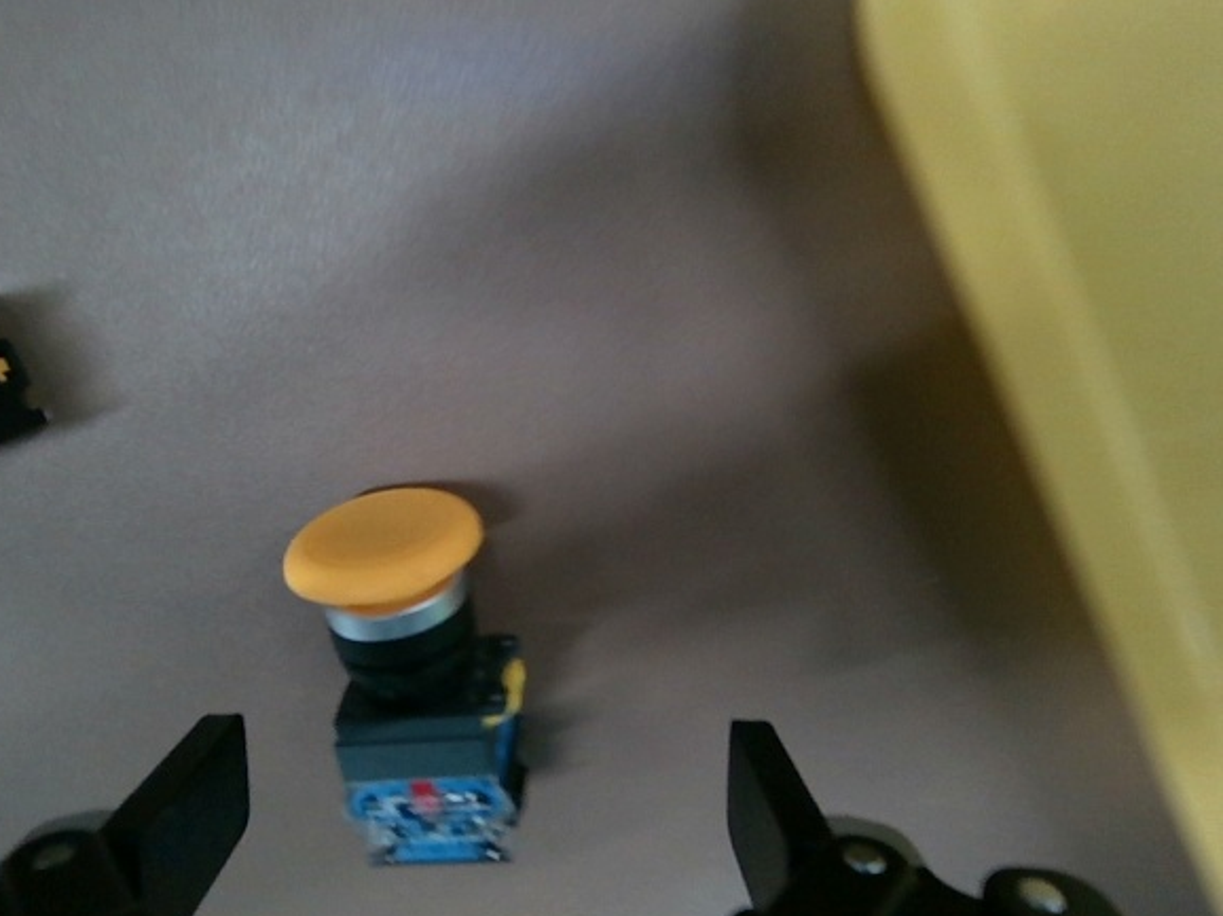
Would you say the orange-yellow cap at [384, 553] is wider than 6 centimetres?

No.

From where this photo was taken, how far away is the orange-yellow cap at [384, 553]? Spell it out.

Sixteen centimetres.

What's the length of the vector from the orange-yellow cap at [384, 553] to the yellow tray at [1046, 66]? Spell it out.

Fifteen centimetres.

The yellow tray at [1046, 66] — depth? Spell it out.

Fifteen centimetres.

